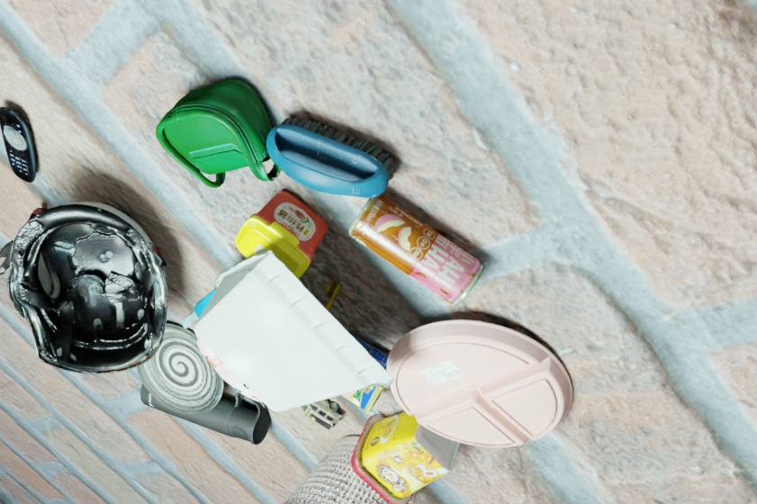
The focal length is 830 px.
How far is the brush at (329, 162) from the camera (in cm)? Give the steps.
Edge pixels: (267, 136), (387, 185)
Real size parallel to the image plane ≈ 13.9 cm
Size in pixels = √((387 - 267)² + (185 - 136)²) = 130 px
Depth = focal length · real size / size in pixels = 830 · 13.9 / 130 = 88.7 cm
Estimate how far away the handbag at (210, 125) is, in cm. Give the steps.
Edge pixels: (156, 127), (272, 127)
Real size parallel to the image plane ≈ 13.4 cm
Size in pixels = 272 - 156 = 116 px
Depth = focal length · real size / size in pixels = 830 · 13.4 / 116 = 95.9 cm
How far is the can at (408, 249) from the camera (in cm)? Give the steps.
Edge pixels: (361, 211), (473, 286)
Real size parallel to the image plane ≈ 14.9 cm
Size in pixels = √((473 - 361)² + (286 - 211)²) = 135 px
Depth = focal length · real size / size in pixels = 830 · 14.9 / 135 = 91.6 cm
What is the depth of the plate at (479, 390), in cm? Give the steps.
Edge pixels: (388, 356), (568, 410)
Real size parallel to the image plane ≈ 23.5 cm
Size in pixels = √((568 - 388)² + (410 - 356)²) = 188 px
Depth = focal length · real size / size in pixels = 830 · 23.5 / 188 = 103.8 cm
